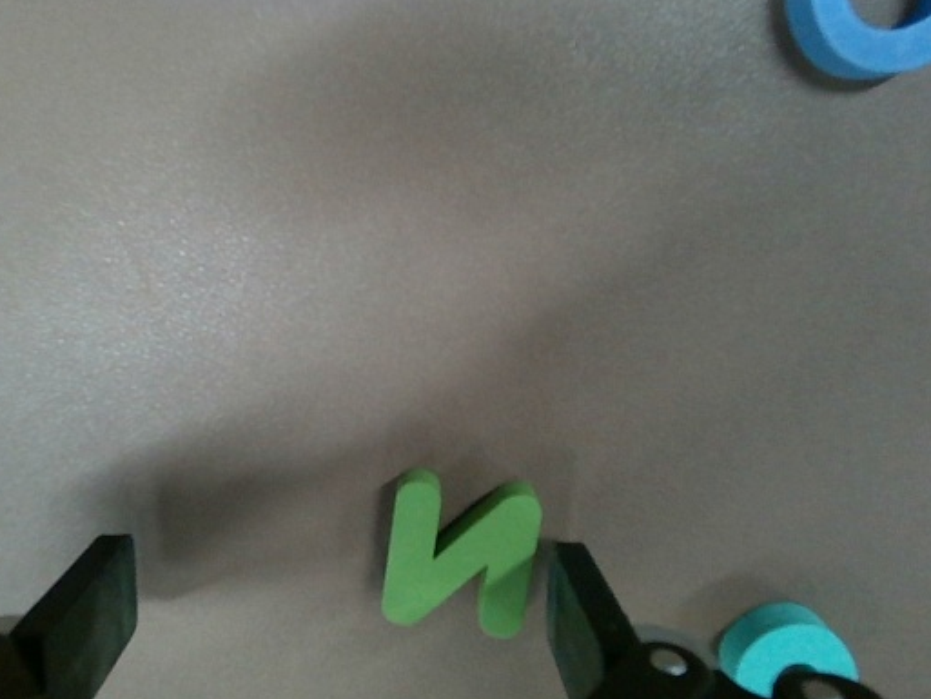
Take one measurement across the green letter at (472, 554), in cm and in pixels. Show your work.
Actual span: about 2.9 cm
Edge pixels: (391, 544), (531, 562)
Apparent span = sqrt((531 - 391)^2 + (562 - 544)^2) = 141 px
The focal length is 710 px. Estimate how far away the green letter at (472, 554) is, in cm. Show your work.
Distance from the camera = focal length * actual span / apparent span = 710 * 2.9 / 141 = 14.6 cm
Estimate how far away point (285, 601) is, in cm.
15.4
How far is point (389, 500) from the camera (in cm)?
15.0
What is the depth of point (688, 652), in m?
0.104
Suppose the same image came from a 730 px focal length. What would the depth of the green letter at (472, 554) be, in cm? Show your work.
Distance from the camera = focal length * actual span / apparent span = 730 * 2.9 / 141 = 15.0 cm
